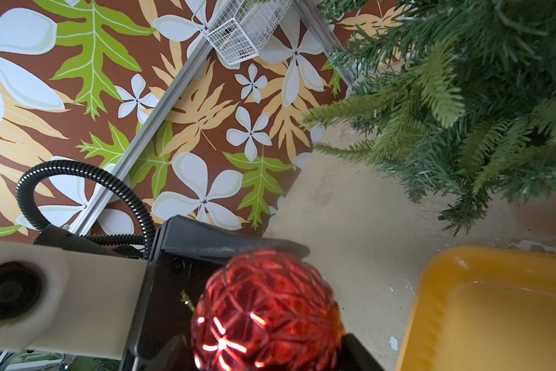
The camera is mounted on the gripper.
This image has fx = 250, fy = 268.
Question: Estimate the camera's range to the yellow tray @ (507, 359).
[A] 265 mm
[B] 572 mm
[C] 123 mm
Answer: A

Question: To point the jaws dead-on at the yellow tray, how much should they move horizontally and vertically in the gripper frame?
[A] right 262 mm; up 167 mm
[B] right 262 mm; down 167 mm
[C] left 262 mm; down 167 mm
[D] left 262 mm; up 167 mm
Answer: B

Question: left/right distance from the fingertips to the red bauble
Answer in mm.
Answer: Right 1 mm.

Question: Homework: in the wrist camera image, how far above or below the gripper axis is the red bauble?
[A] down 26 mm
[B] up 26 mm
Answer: B

